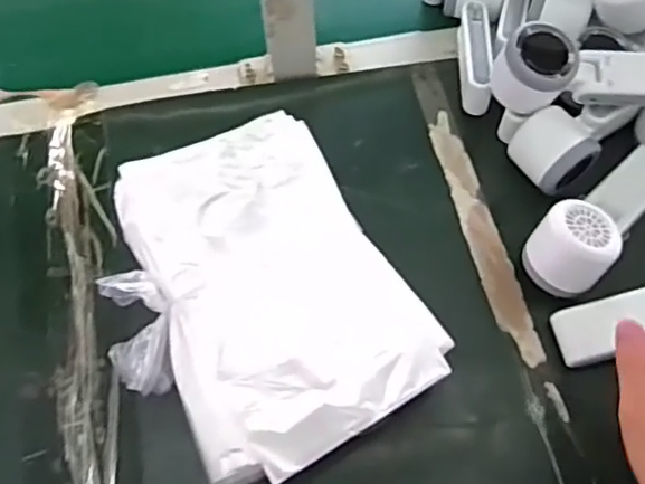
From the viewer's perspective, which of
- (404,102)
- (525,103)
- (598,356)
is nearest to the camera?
(598,356)

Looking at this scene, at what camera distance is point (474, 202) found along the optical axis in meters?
0.552

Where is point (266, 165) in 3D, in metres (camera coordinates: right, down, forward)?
(-0.041, -0.057, 0.505)

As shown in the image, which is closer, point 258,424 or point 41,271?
point 258,424

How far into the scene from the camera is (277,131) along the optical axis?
1.689ft

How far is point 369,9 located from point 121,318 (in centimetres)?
41.1

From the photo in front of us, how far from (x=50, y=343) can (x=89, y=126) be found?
18.3cm

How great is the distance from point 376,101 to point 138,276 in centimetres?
25.7

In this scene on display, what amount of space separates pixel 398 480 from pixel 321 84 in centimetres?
33.4

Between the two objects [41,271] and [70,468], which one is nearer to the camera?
[70,468]

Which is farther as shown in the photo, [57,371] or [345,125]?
[345,125]

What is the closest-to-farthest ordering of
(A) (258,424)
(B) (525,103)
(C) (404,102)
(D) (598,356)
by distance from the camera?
(A) (258,424), (D) (598,356), (B) (525,103), (C) (404,102)

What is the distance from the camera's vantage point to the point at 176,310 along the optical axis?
46.8 cm

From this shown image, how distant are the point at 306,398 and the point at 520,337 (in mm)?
174

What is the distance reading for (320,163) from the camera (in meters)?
0.510

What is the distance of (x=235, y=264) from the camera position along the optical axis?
0.464m

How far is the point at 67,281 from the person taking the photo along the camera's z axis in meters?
0.536

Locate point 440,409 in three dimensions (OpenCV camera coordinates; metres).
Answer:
(0.085, 0.119, 0.485)

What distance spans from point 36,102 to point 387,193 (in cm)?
32.3

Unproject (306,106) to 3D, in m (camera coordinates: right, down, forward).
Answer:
(-0.013, -0.118, 0.581)

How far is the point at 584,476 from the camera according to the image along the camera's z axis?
1.525 ft

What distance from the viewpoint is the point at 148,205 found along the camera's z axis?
490 millimetres

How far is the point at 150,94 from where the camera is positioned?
61.2cm
